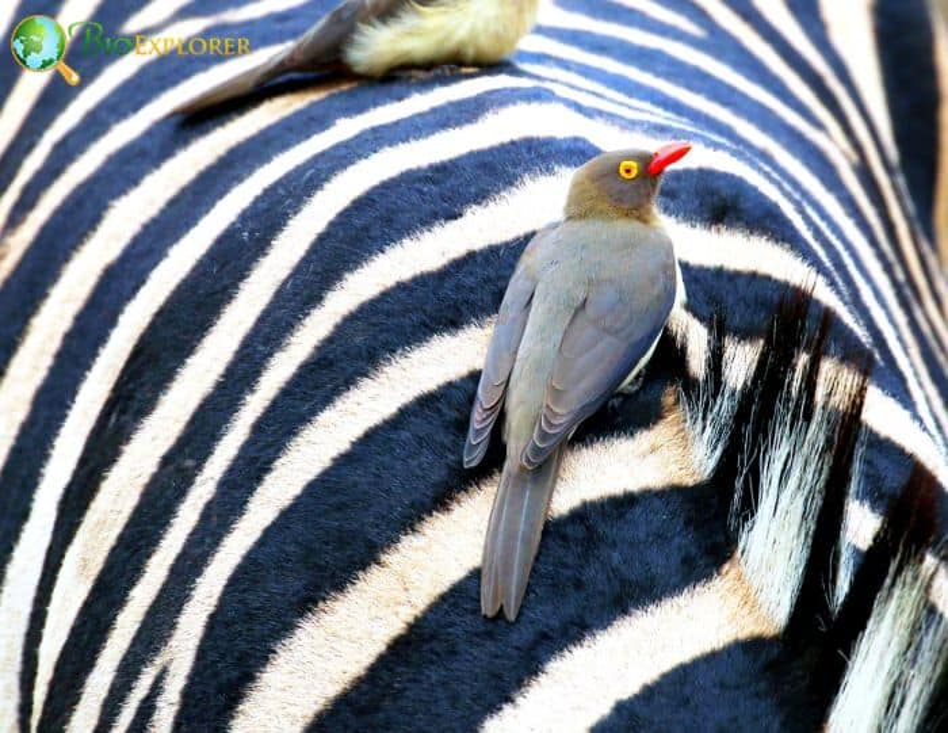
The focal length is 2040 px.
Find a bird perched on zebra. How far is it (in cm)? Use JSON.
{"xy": [570, 346], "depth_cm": 78.3}
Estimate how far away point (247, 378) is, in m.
0.842
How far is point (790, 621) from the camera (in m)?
0.709
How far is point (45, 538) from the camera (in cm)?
93.6
